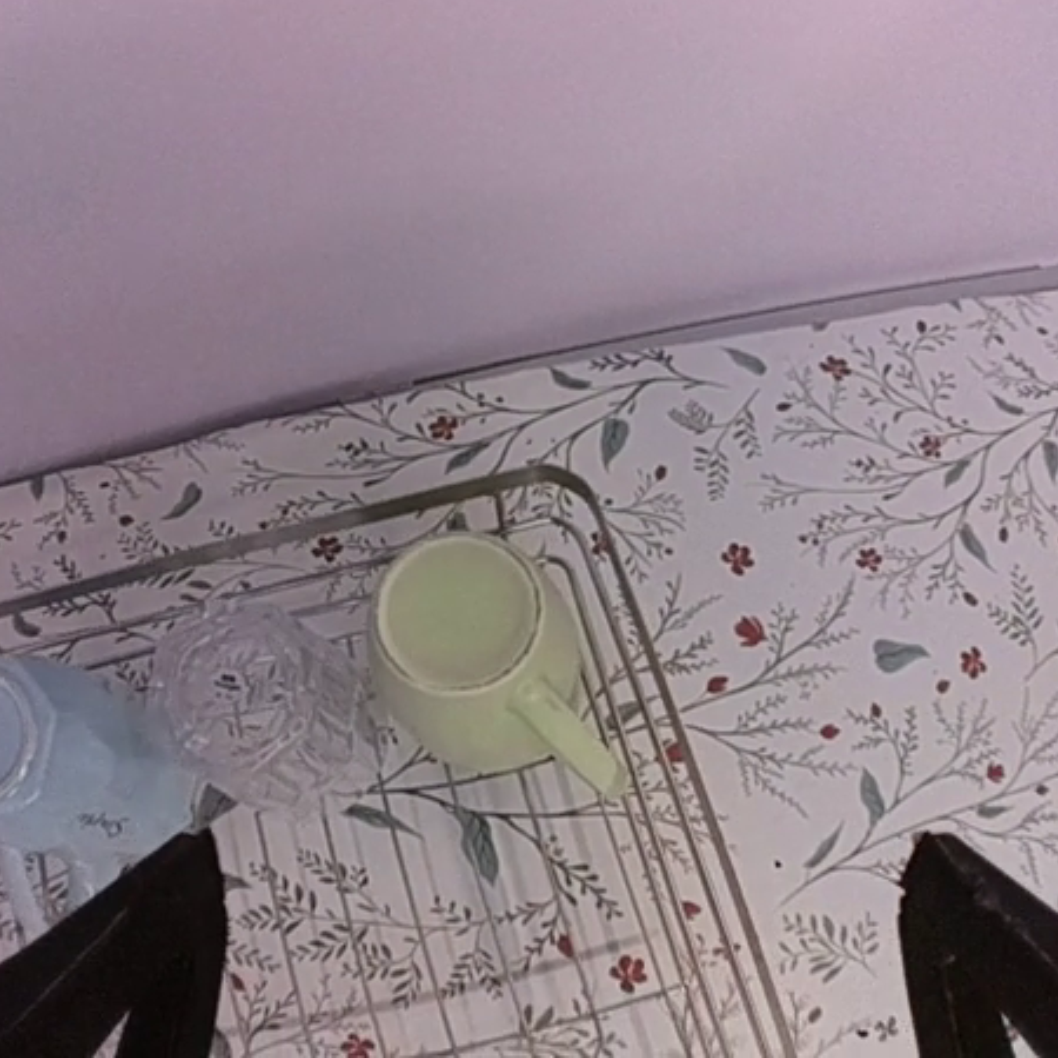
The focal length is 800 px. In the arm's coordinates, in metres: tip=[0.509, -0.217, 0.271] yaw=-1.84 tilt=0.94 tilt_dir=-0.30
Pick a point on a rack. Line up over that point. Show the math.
Rack: at (523, 918)
Spot straight below the gripper: (539, 880)
Gap right in the image ≈ -0.006 m
Gap up in the image ≈ -0.018 m
Image right, in the arm's axes = (cos(yaw), sin(yaw)) = (cos(-1.84), sin(-1.84)) = (-0.266, -0.964)
Image up, in the arm's axes = (-sin(yaw), cos(yaw)) = (0.964, -0.266)
Move = gap right · image right + gap up · image up = -0.006 · (-0.266, -0.964) + (-0.018) · (0.964, -0.266) = (-0.016, 0.011) m
Goal = tip + move = (0.509, -0.217) + (-0.016, 0.011) = (0.493, -0.206) m
Distance to move = √((-0.016)² + 0.011²) = 0.019 m
Lined up to begin with (within 0.02 m)? 0.019 < 0.02, so yes
